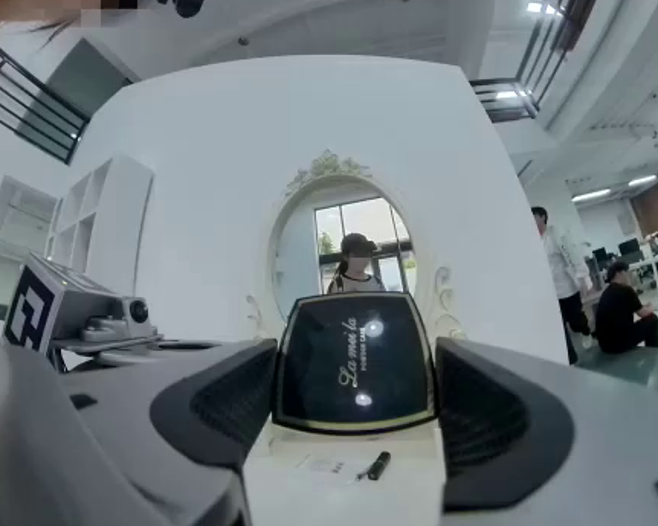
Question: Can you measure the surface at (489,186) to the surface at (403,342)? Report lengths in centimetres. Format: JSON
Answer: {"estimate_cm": 73.4}

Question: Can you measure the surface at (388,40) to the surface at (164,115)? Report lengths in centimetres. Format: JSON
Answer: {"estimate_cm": 400.8}

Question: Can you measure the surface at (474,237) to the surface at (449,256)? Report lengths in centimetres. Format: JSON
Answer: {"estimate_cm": 9.9}

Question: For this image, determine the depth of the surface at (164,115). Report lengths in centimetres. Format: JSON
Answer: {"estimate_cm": 117.8}

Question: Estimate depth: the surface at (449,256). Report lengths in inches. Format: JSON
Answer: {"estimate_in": 24.0}

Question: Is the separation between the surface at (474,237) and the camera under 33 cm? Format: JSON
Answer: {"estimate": false}

